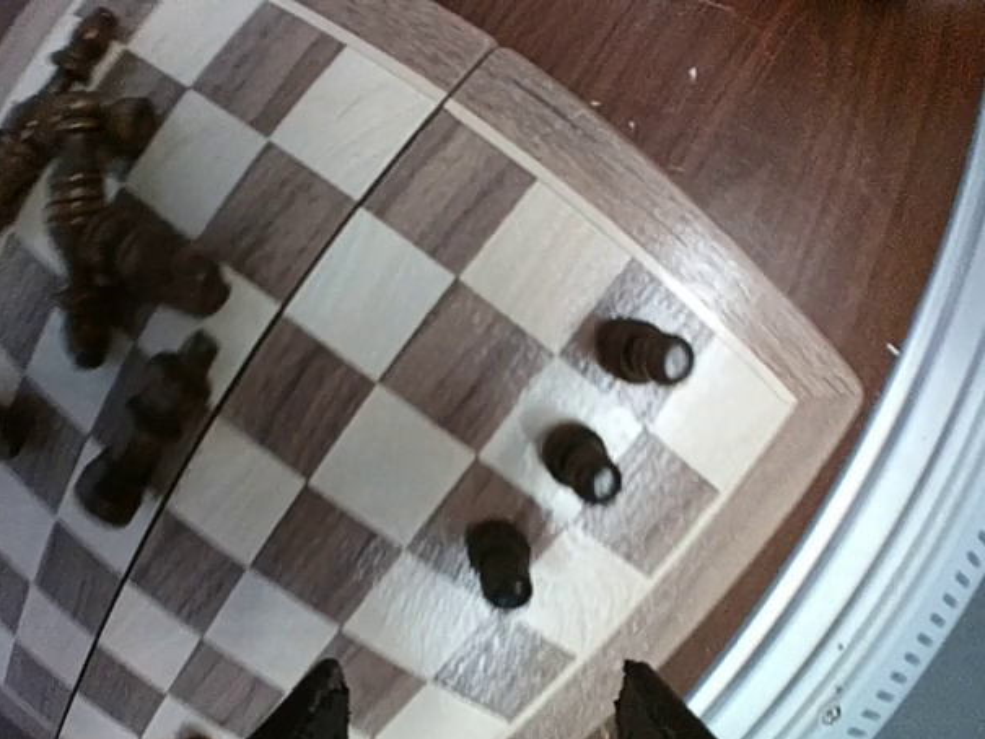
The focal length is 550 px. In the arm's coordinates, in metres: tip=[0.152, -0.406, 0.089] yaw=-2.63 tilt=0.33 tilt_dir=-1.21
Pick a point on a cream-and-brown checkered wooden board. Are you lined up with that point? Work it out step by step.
Cream-and-brown checkered wooden board: pixel (425, 261)
Spot straight below the gripper: (476, 594)
Error right in the picture ~ -0.012 m
Error up in the picture ~ 0.083 m
Picture right, in the arm's axes = (cos(yaw), sin(yaw)) = (cos(-2.63), sin(-2.63)) = (-0.872, -0.490)
Picture up, in the arm's axes = (-sin(yaw), cos(yaw)) = (0.490, -0.872)
Move = error right * picture right + error up * picture up = -0.012 * (-0.872, -0.490) + 0.083 * (0.490, -0.872) = (0.051, -0.066) m
Goal = tip + move = (0.152, -0.406) + (0.051, -0.066) = (0.203, -0.472) m
Distance to move = sqrt(0.051**2 + (-0.066)**2) = 0.083 m
Lined up (within 0.02 m)? 0.083 >= 0.02, so no
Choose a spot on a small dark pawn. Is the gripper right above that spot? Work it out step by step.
Small dark pawn: pixel (499, 549)
Spot straight below the gripper: (476, 594)
Error right in the picture ~ 0.005 m
Error up in the picture ~ 0.017 m
Picture right, in the arm's axes = (cos(yaw), sin(yaw)) = (cos(-2.63), sin(-2.63)) = (-0.872, -0.490)
Picture up, in the arm's axes = (-sin(yaw), cos(yaw)) = (0.490, -0.872)
Move = error right * picture right + error up * picture up = 0.005 * (-0.872, -0.490) + 0.017 * (0.490, -0.872) = (0.004, -0.017) m
Goal = tip + move = (0.152, -0.406) + (0.004, -0.017) = (0.156, -0.423) m
Distance to move = sqrt(0.004**2 + (-0.017)**2) = 0.017 m
Lined up (within 0.02 m)? 0.017 < 0.02, so yes
